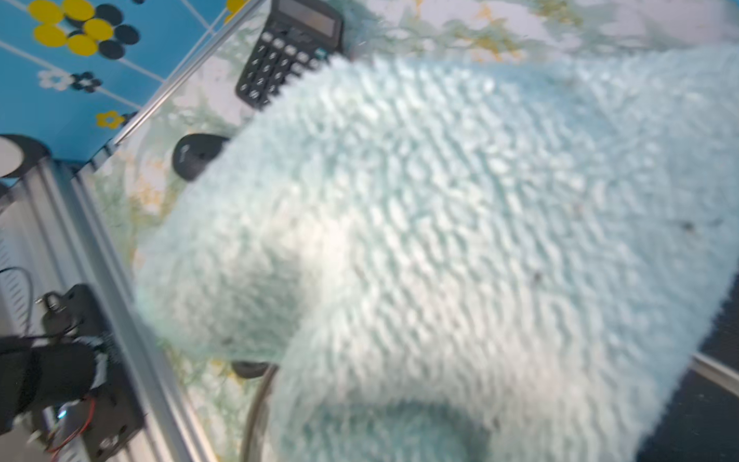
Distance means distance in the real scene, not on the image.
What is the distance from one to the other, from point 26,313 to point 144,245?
16.3cm

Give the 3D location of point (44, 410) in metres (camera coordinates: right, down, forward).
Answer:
(-0.333, 0.174, 0.460)

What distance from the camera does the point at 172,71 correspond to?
562mm

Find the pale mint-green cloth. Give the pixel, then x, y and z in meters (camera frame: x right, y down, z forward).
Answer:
(461, 227), at (0.013, 0.000, 0.048)

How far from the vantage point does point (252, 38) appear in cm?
50.7

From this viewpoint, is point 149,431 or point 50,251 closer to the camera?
point 149,431

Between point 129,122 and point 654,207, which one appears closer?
point 654,207

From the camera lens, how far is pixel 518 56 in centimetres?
35.0

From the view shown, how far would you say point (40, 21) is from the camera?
467mm

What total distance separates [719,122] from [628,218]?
2.3 cm

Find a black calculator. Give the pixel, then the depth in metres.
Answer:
(294,44), 0.443 metres

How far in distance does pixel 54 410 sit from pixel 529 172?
1.902 feet

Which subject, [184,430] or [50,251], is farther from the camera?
[50,251]

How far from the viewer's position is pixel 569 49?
329 mm

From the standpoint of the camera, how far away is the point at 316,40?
428 millimetres

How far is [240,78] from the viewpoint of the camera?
1.583 ft

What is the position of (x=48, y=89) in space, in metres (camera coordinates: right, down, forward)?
(-0.393, -0.168, 0.521)

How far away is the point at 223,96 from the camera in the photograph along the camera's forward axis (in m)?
0.51

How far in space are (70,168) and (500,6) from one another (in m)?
0.63
